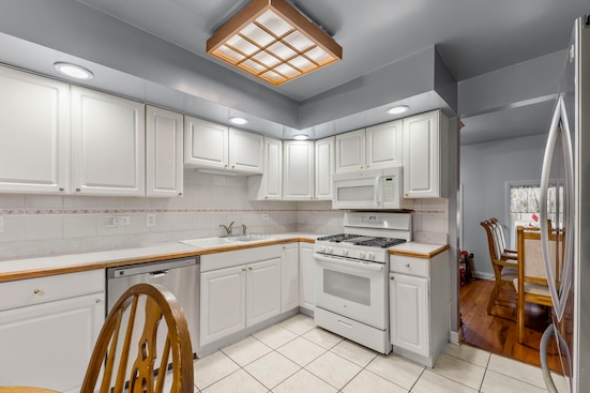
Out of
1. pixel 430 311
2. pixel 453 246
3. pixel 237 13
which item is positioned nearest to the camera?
pixel 237 13

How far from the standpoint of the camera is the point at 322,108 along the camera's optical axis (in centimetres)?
279

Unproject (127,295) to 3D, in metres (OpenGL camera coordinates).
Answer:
(-0.53, -0.32, -0.80)

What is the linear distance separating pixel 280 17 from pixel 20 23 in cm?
137

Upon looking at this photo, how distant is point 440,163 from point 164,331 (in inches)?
106

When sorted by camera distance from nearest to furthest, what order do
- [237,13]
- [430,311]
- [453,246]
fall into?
[237,13] → [430,311] → [453,246]

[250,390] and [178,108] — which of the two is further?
[178,108]

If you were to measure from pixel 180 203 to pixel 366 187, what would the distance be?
75.8 inches

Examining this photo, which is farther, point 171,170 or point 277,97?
point 277,97

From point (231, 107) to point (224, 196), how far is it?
108cm

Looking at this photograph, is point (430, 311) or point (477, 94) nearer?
point (430, 311)

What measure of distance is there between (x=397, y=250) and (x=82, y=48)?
2.59 meters

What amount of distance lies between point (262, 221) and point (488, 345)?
263cm

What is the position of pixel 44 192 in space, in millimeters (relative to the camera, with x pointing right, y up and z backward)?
(-1657, 24, -1662)

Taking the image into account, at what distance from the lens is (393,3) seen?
1689mm

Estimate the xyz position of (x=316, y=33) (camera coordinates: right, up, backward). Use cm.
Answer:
(13, 105, -175)

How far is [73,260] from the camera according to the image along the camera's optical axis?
1608mm

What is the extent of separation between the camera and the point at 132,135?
2053mm

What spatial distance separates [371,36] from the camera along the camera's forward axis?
1.98 metres

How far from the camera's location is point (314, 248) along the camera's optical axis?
2773 millimetres

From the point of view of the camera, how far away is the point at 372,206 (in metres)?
2.64

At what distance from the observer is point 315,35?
5.70 ft

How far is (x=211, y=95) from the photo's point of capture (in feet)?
7.10
